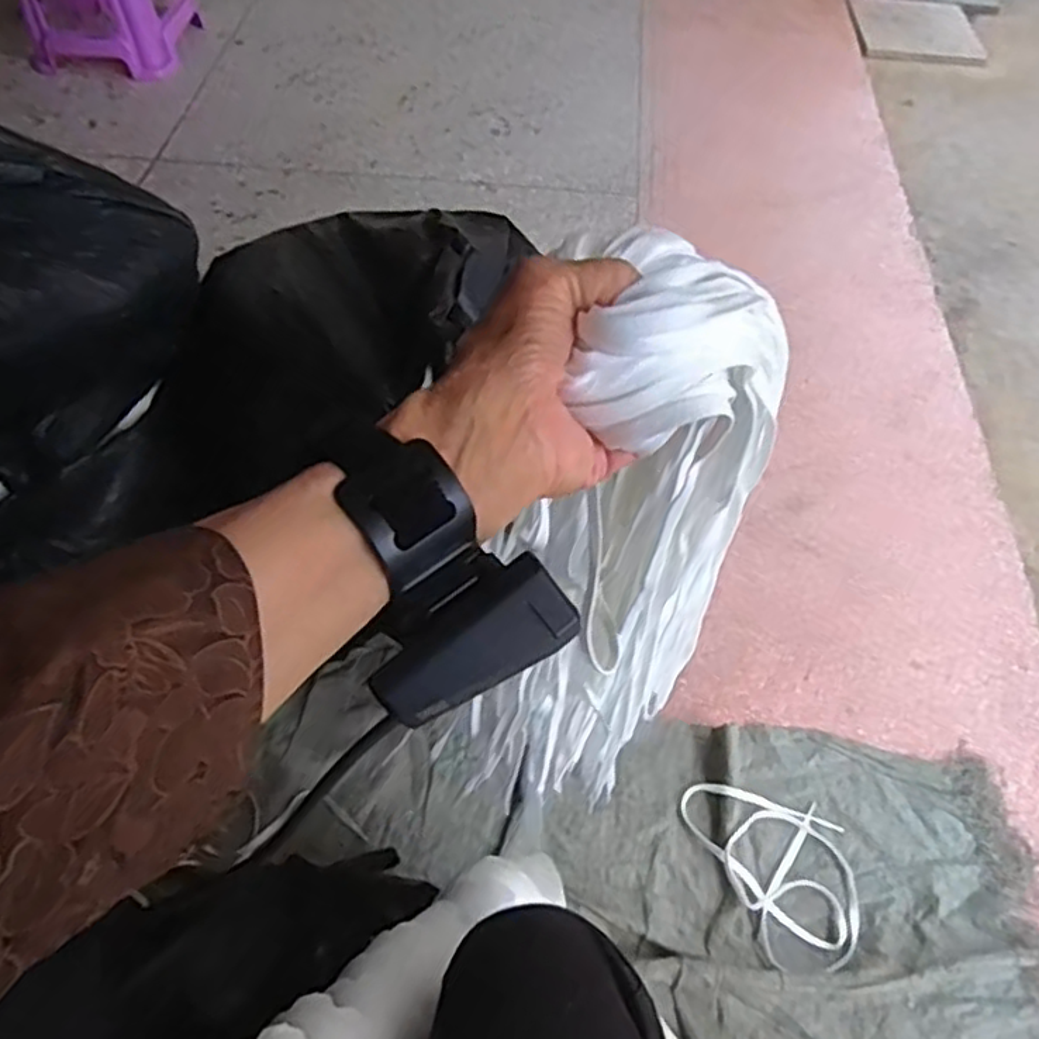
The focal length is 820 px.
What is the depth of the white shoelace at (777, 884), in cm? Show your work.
Edge pixels: (716, 782), (832, 971)
Real size ~ 24.7 cm
Size in the image = sqrt((832 - 716)**2 + (971 - 782)**2) = 222 px
Distance = focal length * real size / size in the image = 820 * 24.7 / 222 = 91.2 cm
